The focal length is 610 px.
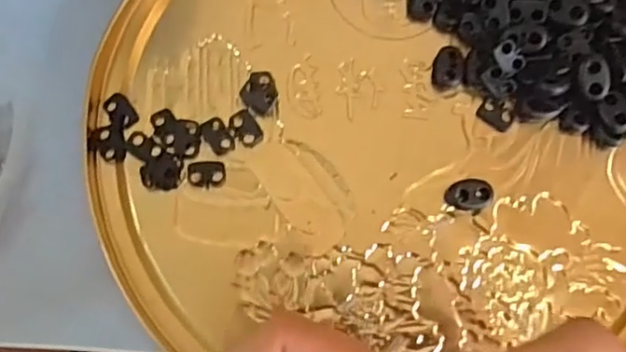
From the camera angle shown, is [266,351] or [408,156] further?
[408,156]

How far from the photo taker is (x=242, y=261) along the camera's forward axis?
288 mm

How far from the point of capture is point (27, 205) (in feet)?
0.945

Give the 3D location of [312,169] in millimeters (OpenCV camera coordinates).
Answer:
(-1, -3, 304)

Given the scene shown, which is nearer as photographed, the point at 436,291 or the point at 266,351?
the point at 266,351

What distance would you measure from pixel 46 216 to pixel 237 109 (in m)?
0.108

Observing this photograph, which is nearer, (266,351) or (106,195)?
(266,351)

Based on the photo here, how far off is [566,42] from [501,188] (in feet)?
0.258

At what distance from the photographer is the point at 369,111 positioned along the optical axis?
31.3cm

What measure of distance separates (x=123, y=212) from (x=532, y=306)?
0.200 meters

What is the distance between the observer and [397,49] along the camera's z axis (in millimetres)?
319

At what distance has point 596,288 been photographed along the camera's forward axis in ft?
0.978

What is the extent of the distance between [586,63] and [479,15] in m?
0.056

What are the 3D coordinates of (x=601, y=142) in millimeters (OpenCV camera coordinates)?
(143, -16, 313)

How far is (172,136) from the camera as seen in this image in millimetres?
300

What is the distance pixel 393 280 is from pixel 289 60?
0.122 metres

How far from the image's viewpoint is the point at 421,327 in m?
0.289

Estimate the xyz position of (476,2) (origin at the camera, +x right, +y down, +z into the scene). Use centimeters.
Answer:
(8.1, -8.7, 31.3)

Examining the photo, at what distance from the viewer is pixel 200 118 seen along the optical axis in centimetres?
30.1

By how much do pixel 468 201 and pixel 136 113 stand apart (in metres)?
0.169

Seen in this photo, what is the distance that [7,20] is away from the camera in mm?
311
